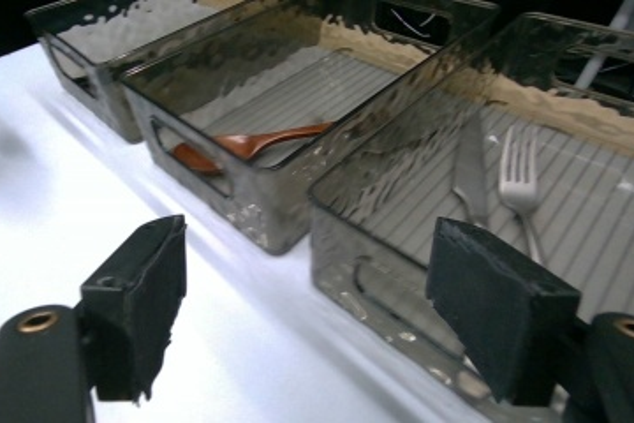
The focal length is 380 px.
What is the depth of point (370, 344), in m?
0.207
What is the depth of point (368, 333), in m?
0.211
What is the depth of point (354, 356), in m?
0.203
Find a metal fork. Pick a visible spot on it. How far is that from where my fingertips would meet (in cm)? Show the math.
Where the fingertips would meet: pixel (299, 233), depth ≈ 11.2 cm
Metal fork: pixel (520, 185), depth ≈ 26.7 cm
Ahead = object depth − fingertip depth = 26.7 − 11.2 = 15.5 cm
Right of the fingertips ≈ 16.8 cm
Down from the fingertips ≈ -2.4 cm
Distance = √(ahead² + right² + down²) = √(15.5² + 16.8² + (-2.4)²) = 23.0 cm
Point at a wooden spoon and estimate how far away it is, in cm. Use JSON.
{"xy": [249, 145], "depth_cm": 30.5}
